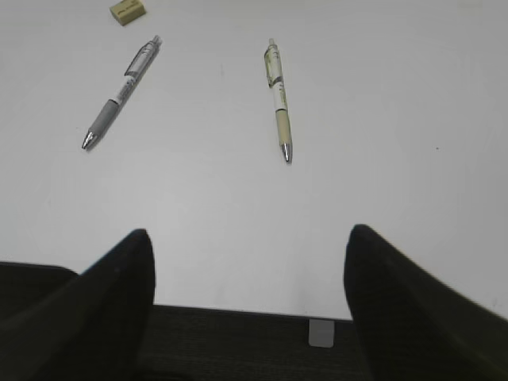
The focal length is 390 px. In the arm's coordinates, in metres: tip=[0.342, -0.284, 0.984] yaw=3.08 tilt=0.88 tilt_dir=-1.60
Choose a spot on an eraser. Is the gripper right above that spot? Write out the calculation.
Eraser: pixel (128, 13)
Going straight down, the gripper lands at: (261, 352)
Offset right in the image ≈ -0.135 m
Offset up in the image ≈ 0.313 m
Image right, in the arm's axes = (cos(yaw), sin(yaw)) = (cos(3.08), sin(3.08)) = (-0.998, 0.062)
Image up, in the arm's axes = (-sin(yaw), cos(yaw)) = (-0.062, -0.998)
Move = offset right × image right + offset up × image up = -0.135 × (-0.998, 0.062) + 0.313 × (-0.062, -0.998) = (0.115, -0.321) m
New position = tip + move = (0.342, -0.284) + (0.115, -0.321) = (0.457, -0.605) m
Length of the move = √(0.115² + (-0.321)²) = 0.341 m
Lined up (within 0.02 m)? 0.341 ≥ 0.02, so no
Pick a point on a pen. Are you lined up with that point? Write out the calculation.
Pen: pixel (140, 63)
Going straight down, the gripper lands at: (261, 352)
Offset right in the image ≈ -0.115 m
Offset up in the image ≈ 0.246 m
Image right, in the arm's axes = (cos(yaw), sin(yaw)) = (cos(3.08), sin(3.08)) = (-0.998, 0.062)
Image up, in the arm's axes = (-sin(yaw), cos(yaw)) = (-0.062, -0.998)
Move = offset right × image right + offset up × image up = -0.115 × (-0.998, 0.062) + 0.246 × (-0.062, -0.998) = (0.100, -0.253) m
New position = tip + move = (0.342, -0.284) + (0.100, -0.253) = (0.442, -0.537) m
Length of the move = √(0.100² + (-0.253)²) = 0.272 m
Lined up (within 0.02 m)? 0.272 ≥ 0.02, so no
